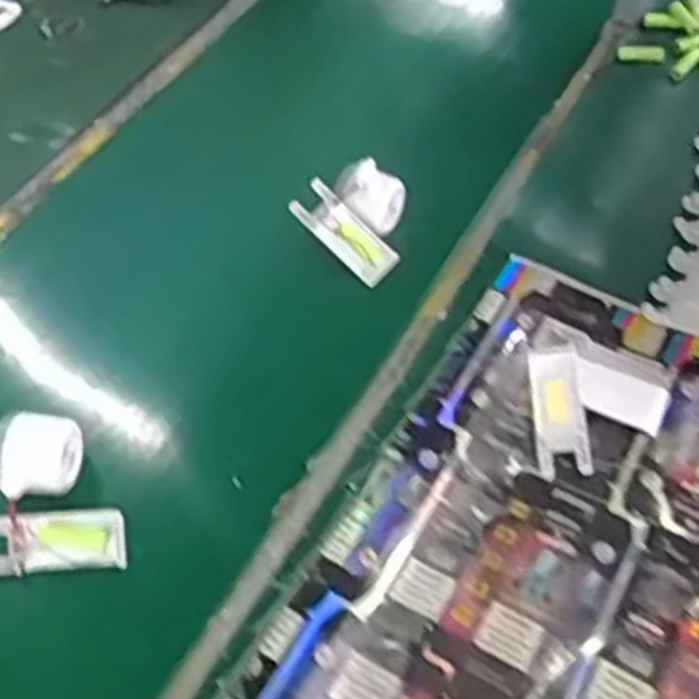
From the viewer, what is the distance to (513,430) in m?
0.792

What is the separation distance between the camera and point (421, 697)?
2.218 feet

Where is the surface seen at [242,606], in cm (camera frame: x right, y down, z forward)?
(-7.7, 18.1, 72.0)

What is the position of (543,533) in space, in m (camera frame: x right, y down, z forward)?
(0.144, 0.134, 0.744)

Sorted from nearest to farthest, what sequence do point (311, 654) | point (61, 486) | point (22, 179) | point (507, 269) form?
point (311, 654) < point (61, 486) < point (507, 269) < point (22, 179)

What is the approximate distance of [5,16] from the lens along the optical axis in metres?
1.121

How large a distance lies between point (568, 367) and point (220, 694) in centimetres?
35.7

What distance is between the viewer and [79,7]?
1.138 m

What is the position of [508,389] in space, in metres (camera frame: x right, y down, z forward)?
(0.132, 0.031, 0.815)

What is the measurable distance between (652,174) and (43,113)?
2.130 feet

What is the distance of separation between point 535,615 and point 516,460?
12.2 cm

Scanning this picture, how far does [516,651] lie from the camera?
686mm

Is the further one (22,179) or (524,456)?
(22,179)

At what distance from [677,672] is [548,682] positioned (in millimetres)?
87

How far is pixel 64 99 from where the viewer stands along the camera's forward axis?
3.452ft

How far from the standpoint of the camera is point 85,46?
1.099m

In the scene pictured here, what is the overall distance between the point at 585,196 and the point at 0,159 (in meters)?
0.608

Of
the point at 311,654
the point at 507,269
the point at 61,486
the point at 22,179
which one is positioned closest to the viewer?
the point at 311,654

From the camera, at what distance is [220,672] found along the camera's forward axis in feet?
2.248

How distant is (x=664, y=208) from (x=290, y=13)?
1.874 feet

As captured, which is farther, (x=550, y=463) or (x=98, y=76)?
(x=98, y=76)

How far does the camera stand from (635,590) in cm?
71.1

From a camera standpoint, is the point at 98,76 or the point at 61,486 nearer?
the point at 61,486
